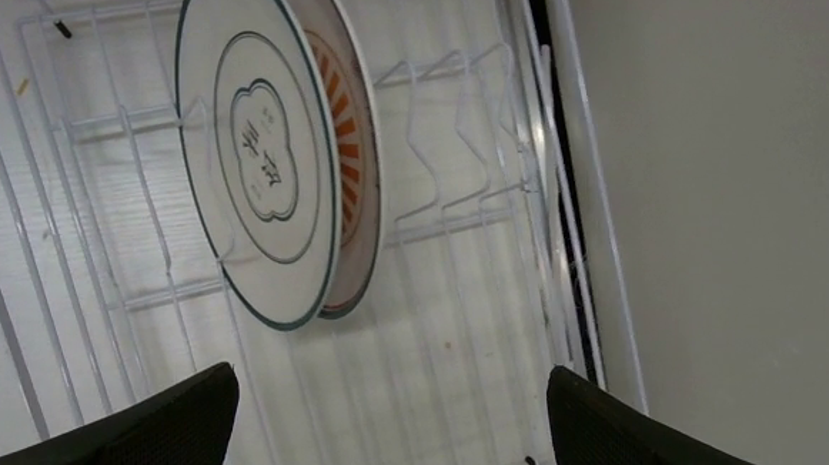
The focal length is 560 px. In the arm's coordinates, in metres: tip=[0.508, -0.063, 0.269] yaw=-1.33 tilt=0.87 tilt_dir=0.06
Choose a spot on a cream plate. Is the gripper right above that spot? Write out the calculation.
Cream plate: pixel (258, 139)
Where the gripper would land: (333, 325)
Gap right in the picture ≈ -0.045 m
Gap up in the picture ≈ 0.102 m
Picture right, in the arm's axes = (cos(yaw), sin(yaw)) = (cos(-1.33), sin(-1.33)) = (0.238, -0.971)
Picture up, in the arm's axes = (-sin(yaw), cos(yaw)) = (0.971, 0.238)
Move = gap right × picture right + gap up × picture up = -0.045 × (0.238, -0.971) + 0.102 × (0.971, 0.238) = (0.088, 0.068) m
Goal = tip + move = (0.508, -0.063) + (0.088, 0.068) = (0.596, 0.005) m
Distance to move = √(0.088² + 0.068²) = 0.111 m
Lined up (within 0.02 m)? 0.111 ≥ 0.02, so no
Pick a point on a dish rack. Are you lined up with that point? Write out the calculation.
Dish rack: pixel (391, 435)
Where the gripper would land: (333, 325)
Gap right in the picture ≈ 0.043 m
Gap up in the picture ≈ -0.082 m
Picture right, in the arm's axes = (cos(yaw), sin(yaw)) = (cos(-1.33), sin(-1.33)) = (0.238, -0.971)
Picture up, in the arm's axes = (-sin(yaw), cos(yaw)) = (0.971, 0.238)
Move = gap right × picture right + gap up × picture up = 0.043 × (0.238, -0.971) + (-0.082) × (0.971, 0.238) = (-0.069, -0.061) m
Goal = tip + move = (0.508, -0.063) + (-0.069, -0.061) = (0.439, -0.124) m
Distance to move = √((-0.069)² + (-0.061)²) = 0.092 m
Lined up (within 0.02 m)? 0.092 ≥ 0.02, so no
